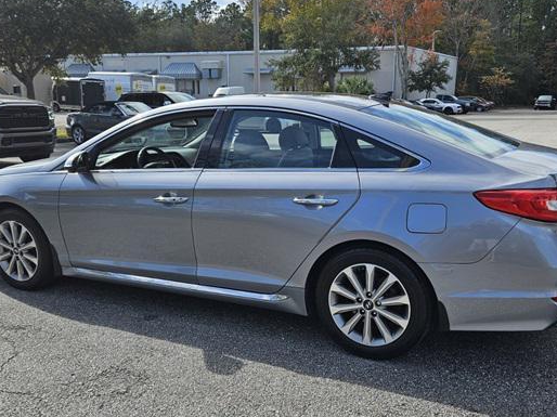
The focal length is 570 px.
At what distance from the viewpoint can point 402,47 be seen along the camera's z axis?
4555 cm

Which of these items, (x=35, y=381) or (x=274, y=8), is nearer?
(x=35, y=381)

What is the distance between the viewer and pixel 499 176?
10.3 feet

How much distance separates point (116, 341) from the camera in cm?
381

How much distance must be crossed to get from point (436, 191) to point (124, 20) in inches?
757

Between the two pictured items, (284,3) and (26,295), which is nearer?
(26,295)

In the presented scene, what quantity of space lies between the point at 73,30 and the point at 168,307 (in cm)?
1724

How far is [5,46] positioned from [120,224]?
1779cm

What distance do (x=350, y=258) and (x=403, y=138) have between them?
2.60ft

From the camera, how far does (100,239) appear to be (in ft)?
14.1

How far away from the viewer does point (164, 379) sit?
3.29 meters

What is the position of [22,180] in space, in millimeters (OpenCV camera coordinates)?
(-2061, -225, 4601)

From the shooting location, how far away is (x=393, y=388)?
3.15 meters

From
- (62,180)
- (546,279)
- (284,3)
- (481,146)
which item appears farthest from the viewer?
(284,3)

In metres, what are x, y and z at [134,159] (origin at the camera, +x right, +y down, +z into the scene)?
(-1.12, -0.38, 4.44)

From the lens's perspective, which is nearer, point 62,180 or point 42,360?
point 42,360

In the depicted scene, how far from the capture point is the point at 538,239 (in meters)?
3.02

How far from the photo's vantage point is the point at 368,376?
3.28 meters

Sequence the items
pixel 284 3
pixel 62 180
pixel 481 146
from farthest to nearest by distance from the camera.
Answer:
1. pixel 284 3
2. pixel 62 180
3. pixel 481 146

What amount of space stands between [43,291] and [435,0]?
43939 mm

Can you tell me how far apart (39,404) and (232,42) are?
78.0 m

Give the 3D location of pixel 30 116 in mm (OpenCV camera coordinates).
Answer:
(-5245, -1948, 12159)

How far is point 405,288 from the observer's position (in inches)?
129
